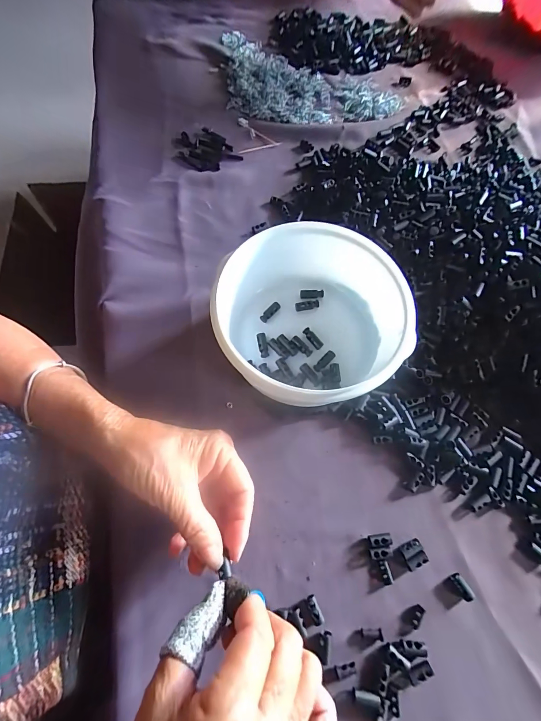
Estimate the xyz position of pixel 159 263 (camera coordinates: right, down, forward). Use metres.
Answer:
(-0.122, -0.107, 0.358)

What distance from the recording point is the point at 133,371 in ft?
1.04

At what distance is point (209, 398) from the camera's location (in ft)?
1.01

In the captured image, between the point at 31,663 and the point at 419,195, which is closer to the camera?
the point at 31,663

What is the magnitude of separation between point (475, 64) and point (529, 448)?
56.8 centimetres

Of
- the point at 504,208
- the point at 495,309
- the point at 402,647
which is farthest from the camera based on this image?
the point at 504,208

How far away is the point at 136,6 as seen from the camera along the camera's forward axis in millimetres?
517

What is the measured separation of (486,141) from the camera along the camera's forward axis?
443mm

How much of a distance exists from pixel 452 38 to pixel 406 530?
704 mm

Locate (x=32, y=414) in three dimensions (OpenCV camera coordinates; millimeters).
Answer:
(-182, 42, 250)

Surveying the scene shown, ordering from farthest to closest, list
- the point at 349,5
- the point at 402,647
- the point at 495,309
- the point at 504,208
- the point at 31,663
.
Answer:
the point at 349,5 > the point at 504,208 > the point at 495,309 > the point at 402,647 > the point at 31,663

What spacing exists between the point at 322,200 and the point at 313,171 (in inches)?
2.31

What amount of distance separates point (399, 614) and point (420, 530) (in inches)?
2.51

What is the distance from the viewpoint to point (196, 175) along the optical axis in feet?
1.33

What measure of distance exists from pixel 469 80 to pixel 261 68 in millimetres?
305

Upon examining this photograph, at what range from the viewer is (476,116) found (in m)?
0.46

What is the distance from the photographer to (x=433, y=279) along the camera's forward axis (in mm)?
324

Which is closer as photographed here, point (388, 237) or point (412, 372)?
point (412, 372)

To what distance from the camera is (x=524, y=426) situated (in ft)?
0.99

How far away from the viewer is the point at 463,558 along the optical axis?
0.27 metres

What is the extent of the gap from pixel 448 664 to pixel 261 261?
0.36 metres

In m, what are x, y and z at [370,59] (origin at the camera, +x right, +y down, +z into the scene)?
(0.150, -0.452, 0.489)
